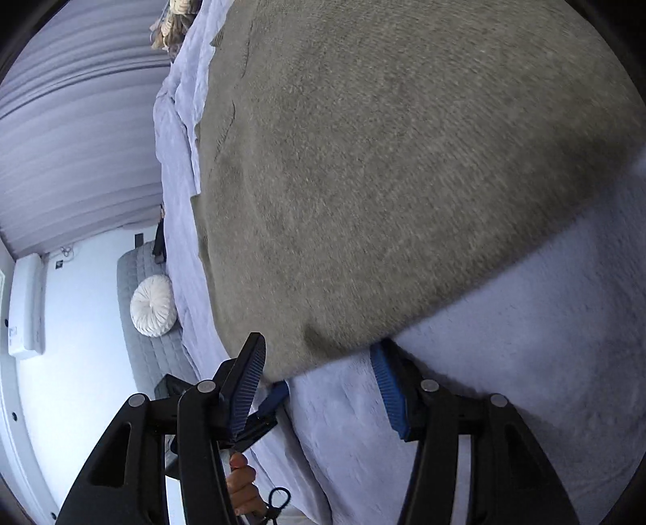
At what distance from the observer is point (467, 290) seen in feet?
0.217

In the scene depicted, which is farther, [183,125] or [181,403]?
[183,125]

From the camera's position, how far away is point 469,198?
0.055 metres

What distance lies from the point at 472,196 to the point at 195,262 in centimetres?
50.2

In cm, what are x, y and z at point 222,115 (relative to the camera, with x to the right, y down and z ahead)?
(-7.9, -13.2, 16.5)

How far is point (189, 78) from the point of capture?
0.873 ft

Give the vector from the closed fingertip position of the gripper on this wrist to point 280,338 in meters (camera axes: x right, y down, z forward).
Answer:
(-0.026, 0.008, 0.036)

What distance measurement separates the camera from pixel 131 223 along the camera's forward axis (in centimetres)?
170.5

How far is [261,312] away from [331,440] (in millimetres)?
126

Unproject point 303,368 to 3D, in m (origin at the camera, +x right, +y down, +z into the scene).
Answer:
(-0.009, 0.063, 0.157)

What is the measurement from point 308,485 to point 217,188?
35.9 cm

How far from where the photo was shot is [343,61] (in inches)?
2.73

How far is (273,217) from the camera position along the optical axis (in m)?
0.134

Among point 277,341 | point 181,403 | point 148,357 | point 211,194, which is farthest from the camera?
point 148,357

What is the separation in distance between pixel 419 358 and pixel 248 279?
13.5cm

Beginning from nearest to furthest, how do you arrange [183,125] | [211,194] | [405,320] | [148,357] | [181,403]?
[181,403]
[405,320]
[211,194]
[183,125]
[148,357]

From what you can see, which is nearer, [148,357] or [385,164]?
[385,164]

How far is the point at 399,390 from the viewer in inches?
2.97

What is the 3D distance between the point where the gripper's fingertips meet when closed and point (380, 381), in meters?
0.044

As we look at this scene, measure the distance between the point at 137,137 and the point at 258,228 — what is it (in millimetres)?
1736

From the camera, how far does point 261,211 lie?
0.469 feet

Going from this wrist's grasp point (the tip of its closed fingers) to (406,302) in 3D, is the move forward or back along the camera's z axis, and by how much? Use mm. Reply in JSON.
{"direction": "back", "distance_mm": 46}

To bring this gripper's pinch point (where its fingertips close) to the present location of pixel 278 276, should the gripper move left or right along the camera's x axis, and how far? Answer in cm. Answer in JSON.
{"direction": "left", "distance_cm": 2.4}

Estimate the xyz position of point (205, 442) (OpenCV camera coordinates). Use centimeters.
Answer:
(-2.9, 4.5, 4.9)

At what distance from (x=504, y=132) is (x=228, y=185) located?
18.6 centimetres

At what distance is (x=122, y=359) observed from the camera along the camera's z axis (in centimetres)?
118.8

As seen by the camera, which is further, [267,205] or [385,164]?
[267,205]
